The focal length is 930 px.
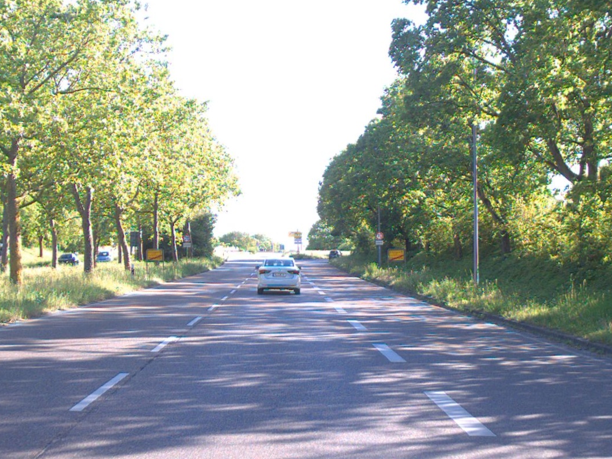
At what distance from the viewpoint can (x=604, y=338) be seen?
1680 cm

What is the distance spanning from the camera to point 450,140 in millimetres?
38739

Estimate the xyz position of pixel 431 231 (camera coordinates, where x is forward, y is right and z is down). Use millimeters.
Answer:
(55663, 7489, 105)

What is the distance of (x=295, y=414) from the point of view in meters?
9.57

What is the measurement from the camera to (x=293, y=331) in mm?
20707

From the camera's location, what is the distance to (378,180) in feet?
169

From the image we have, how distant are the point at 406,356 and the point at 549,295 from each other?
15.7m

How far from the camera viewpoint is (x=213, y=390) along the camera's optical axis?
37.0 ft

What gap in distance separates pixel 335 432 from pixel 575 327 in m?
12.1

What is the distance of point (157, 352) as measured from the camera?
15.8 meters

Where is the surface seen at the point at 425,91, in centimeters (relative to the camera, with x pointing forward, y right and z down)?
(3122, 400, -440)

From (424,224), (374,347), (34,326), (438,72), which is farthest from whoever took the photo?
(424,224)

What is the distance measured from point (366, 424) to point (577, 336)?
10.3 metres

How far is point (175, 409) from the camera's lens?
982 centimetres

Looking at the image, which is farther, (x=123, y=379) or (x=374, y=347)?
(x=374, y=347)

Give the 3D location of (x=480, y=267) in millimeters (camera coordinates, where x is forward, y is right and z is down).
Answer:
(44384, 8318, 1737)

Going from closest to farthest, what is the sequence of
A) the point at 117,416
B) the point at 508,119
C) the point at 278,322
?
the point at 117,416
the point at 278,322
the point at 508,119

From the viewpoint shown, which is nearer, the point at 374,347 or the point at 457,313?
the point at 374,347

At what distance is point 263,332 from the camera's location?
20.3 m

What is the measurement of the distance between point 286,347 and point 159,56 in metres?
30.8

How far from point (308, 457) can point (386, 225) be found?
64.9m

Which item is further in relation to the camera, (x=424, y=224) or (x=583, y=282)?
(x=424, y=224)

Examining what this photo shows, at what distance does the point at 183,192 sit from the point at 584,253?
40.9 meters
